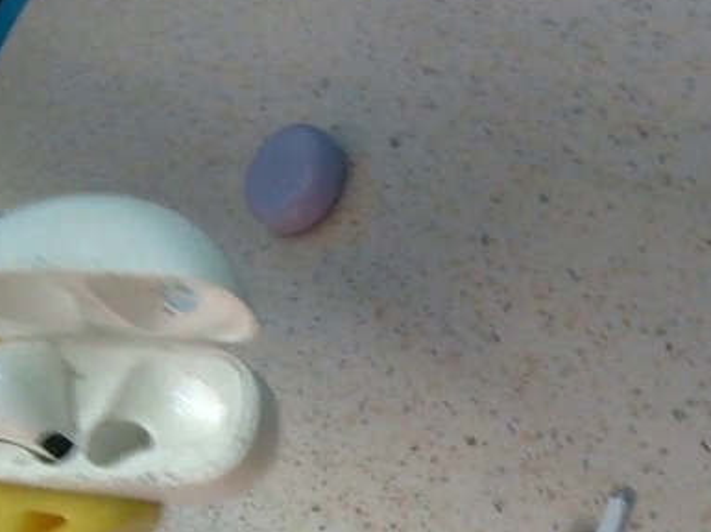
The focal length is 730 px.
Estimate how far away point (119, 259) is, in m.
0.09
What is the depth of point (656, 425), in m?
0.22
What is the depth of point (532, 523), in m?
0.23
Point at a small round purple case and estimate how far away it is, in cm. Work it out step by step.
Location: (298, 176)
Edges: (265, 225), (326, 134)
Size in the image = √((326 - 265)² + (225 - 134)²) = 110 px
True size ≈ 4.7 cm
Depth = focal length × true size / size in the image = 730 × 4.7 / 110 = 31.2 cm
